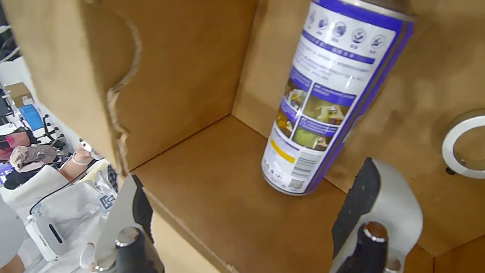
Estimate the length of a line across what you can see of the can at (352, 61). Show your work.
Physical span ≈ 6.1 cm
Edge pixels: (301, 32), (384, 80)
Span in pixels = sqrt((384 - 301)^2 + (80 - 32)^2) = 96 px
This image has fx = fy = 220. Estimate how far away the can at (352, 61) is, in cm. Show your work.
Distance from the camera = focal length * physical span / span in pixels = 220 * 6.1 / 96 = 14.0 cm
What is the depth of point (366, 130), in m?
0.20
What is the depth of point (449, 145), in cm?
15.4
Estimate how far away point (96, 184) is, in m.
0.84
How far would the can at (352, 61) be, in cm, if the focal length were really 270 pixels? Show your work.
Distance from the camera = focal length * physical span / span in pixels = 270 * 6.1 / 96 = 17.2 cm
